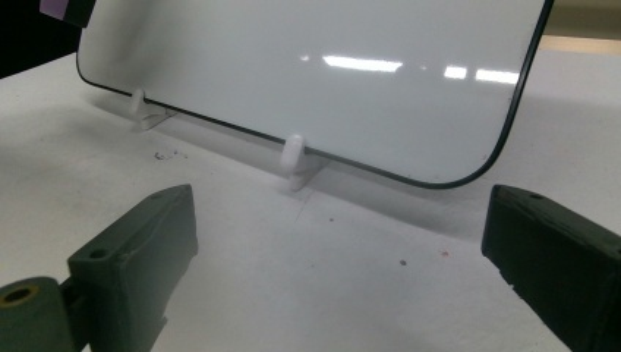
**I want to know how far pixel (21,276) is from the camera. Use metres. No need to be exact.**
Approximately 0.18 metres.

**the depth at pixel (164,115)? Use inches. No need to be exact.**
Approximately 12 inches.

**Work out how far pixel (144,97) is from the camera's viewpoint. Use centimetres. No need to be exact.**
Approximately 27 centimetres.

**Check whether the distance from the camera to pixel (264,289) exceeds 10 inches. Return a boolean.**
False

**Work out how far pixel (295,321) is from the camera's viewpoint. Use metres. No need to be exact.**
Approximately 0.14 metres.

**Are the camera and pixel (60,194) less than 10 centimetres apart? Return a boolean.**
False

